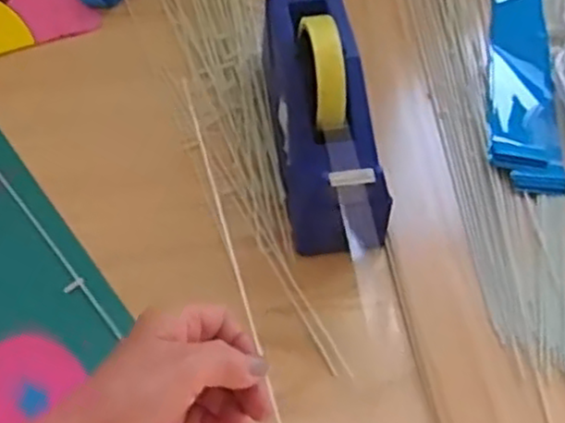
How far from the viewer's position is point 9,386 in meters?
0.52

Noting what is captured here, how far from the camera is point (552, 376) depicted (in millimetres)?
528

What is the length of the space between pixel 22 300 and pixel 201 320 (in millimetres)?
208

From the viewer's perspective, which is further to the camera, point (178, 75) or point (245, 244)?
point (178, 75)

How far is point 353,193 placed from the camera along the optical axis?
0.50 metres

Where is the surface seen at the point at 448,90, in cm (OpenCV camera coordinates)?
(14.7, -10.9, 65.5)

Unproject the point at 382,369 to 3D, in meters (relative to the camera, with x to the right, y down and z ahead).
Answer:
(0.072, 0.115, 0.541)

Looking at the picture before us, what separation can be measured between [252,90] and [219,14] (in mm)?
109

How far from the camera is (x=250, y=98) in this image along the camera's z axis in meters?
0.64

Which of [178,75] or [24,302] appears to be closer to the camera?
[24,302]

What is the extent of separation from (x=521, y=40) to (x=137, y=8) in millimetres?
375

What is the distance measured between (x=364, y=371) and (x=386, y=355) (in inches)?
0.80

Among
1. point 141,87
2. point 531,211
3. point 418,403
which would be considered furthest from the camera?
point 141,87

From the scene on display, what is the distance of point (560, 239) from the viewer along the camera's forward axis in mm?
585

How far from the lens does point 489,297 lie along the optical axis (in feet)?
1.83

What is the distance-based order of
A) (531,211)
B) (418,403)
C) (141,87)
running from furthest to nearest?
(141,87) → (531,211) → (418,403)

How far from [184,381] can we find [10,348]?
231 mm

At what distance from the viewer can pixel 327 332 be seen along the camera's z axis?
54.6 cm

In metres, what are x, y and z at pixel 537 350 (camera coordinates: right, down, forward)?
(0.180, 0.099, 0.538)

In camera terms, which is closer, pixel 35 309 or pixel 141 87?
pixel 35 309

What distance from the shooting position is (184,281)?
56.4 cm

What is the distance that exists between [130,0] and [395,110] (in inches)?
11.51

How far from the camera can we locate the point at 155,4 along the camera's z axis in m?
0.71
